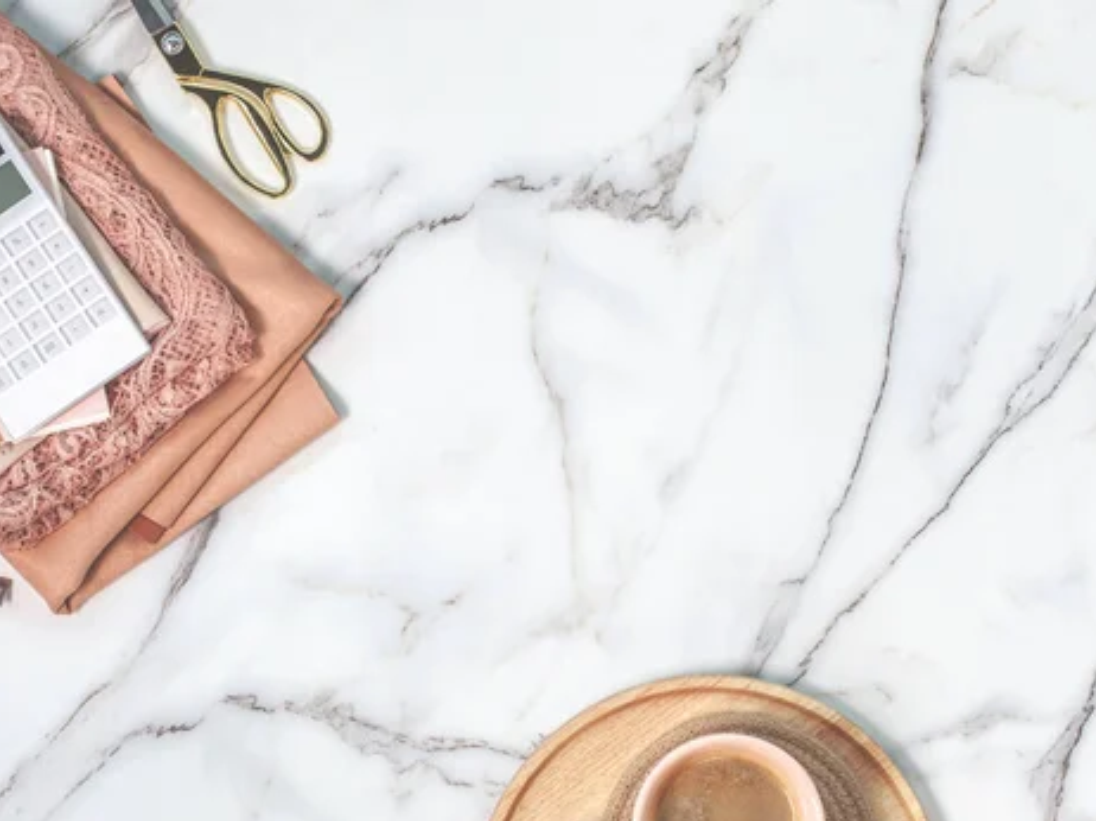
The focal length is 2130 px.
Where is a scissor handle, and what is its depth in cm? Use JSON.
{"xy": [259, 122], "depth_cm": 109.2}
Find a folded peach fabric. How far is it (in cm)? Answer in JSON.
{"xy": [219, 418], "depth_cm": 103.9}
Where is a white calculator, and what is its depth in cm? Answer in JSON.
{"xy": [5, 281], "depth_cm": 102.1}
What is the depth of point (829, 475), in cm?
105.2
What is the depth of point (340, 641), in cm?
107.5
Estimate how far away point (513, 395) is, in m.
1.07
